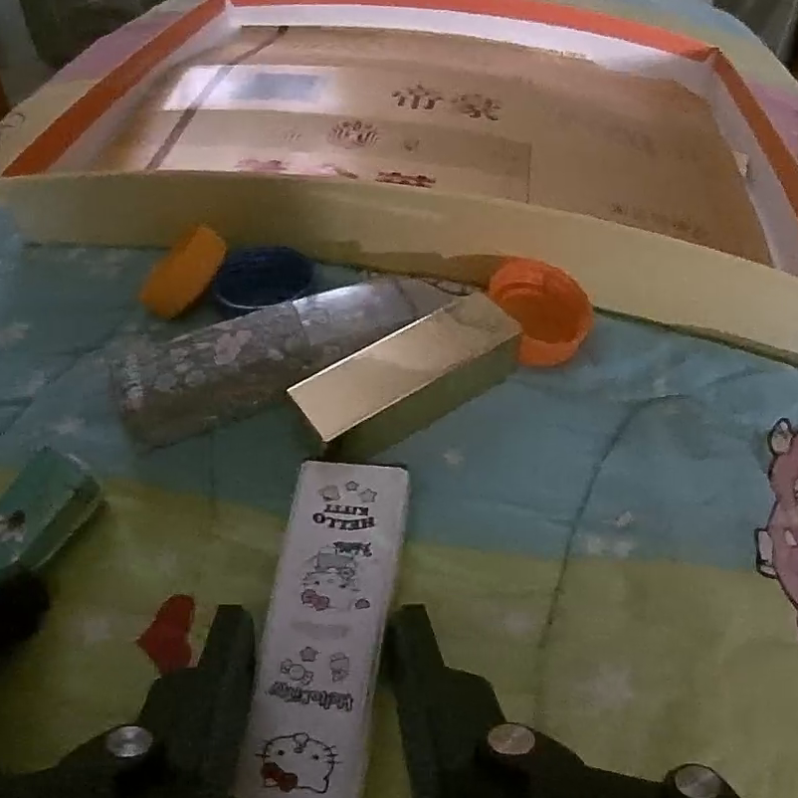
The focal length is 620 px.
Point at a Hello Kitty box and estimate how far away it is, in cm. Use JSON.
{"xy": [306, 746], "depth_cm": 10.6}
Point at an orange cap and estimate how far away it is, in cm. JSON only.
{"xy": [549, 305], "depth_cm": 15.8}
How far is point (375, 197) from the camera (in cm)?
16.0
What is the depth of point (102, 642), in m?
0.130
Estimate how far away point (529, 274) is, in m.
0.161
